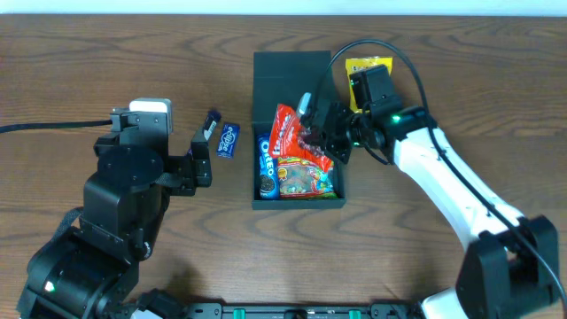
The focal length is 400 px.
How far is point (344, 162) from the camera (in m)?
0.730
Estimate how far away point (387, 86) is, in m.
0.623
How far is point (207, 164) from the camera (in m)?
0.509
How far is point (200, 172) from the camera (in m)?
0.519
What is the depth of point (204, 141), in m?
0.507
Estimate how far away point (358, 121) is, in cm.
69.3
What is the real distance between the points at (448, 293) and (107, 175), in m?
0.482
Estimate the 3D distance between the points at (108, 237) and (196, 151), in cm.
16.1
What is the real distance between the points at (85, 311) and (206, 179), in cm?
21.8
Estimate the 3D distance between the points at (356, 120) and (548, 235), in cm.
34.2
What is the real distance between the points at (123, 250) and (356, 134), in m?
0.424
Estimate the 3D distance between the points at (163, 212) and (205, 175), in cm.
8.3
